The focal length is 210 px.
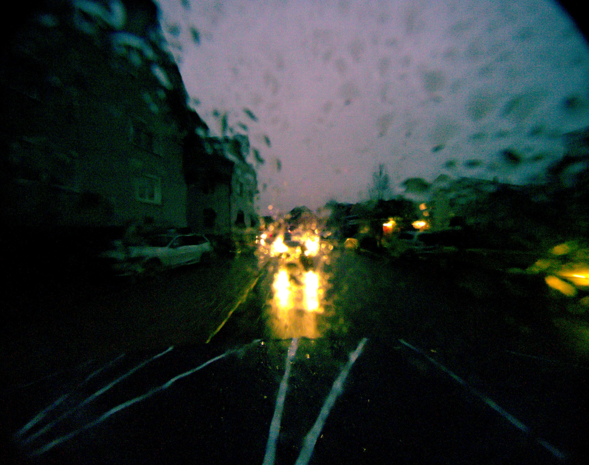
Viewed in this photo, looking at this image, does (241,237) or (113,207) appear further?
(241,237)

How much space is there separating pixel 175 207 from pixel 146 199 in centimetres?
152

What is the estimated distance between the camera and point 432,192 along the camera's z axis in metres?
32.6

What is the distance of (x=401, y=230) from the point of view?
18799mm

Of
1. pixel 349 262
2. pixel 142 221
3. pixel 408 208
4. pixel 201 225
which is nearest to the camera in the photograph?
pixel 142 221

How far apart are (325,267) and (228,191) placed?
11402 millimetres

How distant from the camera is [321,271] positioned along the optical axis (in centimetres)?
901

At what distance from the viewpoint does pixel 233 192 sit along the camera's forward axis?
1732 centimetres

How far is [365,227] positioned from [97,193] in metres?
25.3

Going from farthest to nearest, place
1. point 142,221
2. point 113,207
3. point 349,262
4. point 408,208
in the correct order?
point 408,208 > point 349,262 > point 142,221 > point 113,207

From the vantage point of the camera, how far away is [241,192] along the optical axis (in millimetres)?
20075

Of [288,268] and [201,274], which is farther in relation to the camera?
[288,268]

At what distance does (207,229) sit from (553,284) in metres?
18.4

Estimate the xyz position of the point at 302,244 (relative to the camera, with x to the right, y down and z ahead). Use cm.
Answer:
(36, 52, 1080)

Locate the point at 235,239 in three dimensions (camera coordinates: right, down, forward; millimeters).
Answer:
(-5094, 418, 17686)

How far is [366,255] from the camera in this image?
1510 centimetres

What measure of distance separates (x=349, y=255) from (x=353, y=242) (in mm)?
3845

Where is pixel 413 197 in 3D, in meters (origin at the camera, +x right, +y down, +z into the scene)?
(30.79, -9.81, 54.24)

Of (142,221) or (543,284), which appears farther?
(142,221)

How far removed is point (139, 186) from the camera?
28.6 ft

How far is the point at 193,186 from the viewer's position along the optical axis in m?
17.4

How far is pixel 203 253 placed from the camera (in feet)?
30.2

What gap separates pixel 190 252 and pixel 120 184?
3.57 m
